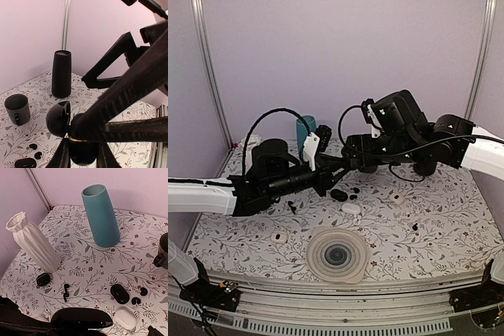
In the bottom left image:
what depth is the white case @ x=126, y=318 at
~0.35 m
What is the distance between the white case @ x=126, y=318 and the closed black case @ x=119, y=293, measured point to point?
~0.07 m
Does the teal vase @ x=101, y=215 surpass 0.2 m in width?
No
